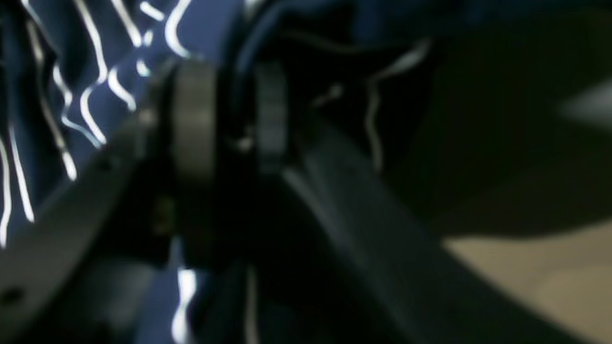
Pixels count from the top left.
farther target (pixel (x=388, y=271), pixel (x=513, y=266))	pixel (x=513, y=266)
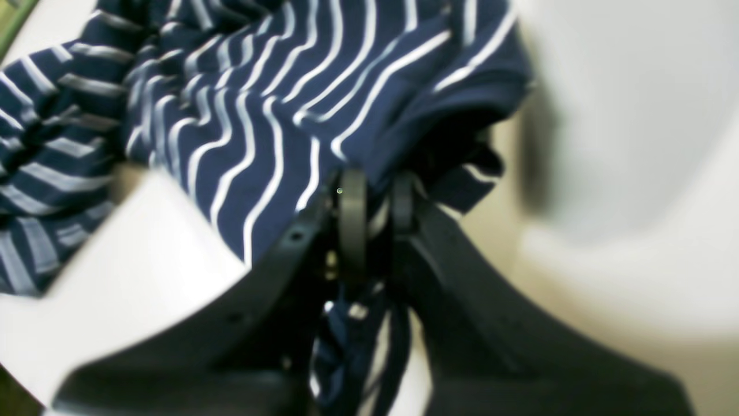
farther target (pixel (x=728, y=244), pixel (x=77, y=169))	pixel (x=77, y=169)
